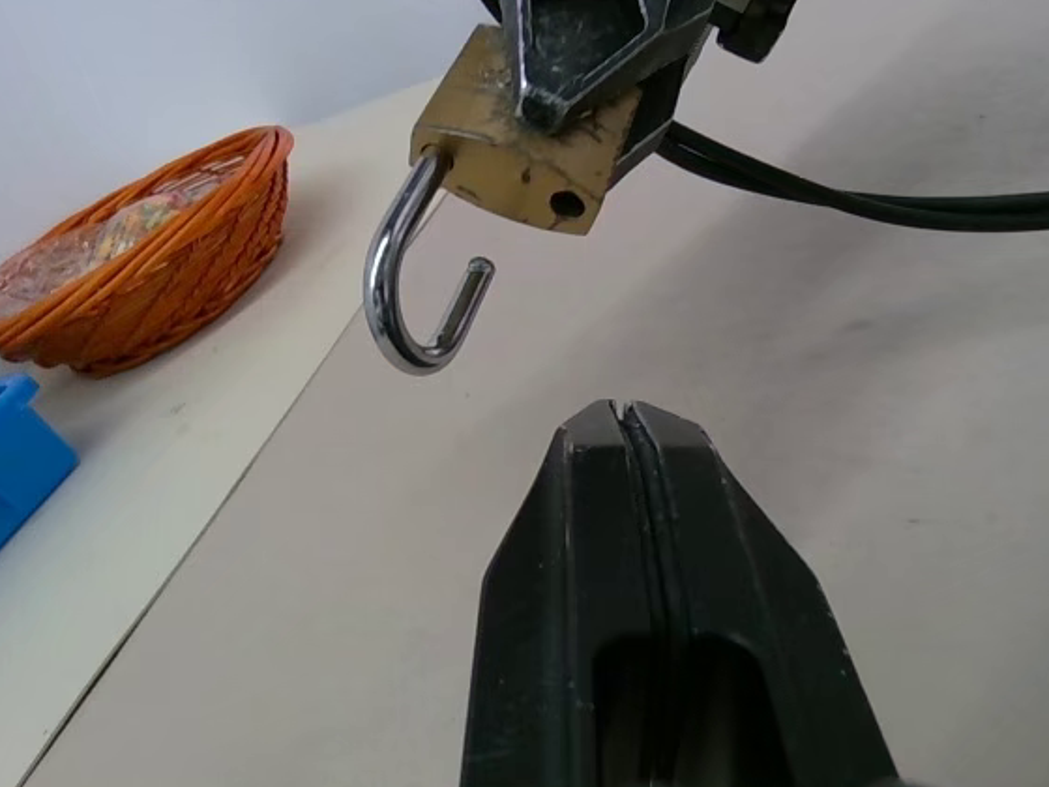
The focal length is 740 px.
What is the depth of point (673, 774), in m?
0.067
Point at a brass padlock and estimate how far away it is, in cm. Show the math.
Position in the image: (542, 180)
Edge pixels: (435, 94), (615, 173)
Size in pixels = √((615 - 435)² + (173 - 94)²) = 197 px
True size ≈ 2.4 cm
Distance from the camera = focal length × true size / size in pixels = 740 × 2.4 / 197 = 9.0 cm
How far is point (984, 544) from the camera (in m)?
0.169
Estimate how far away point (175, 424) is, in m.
0.414
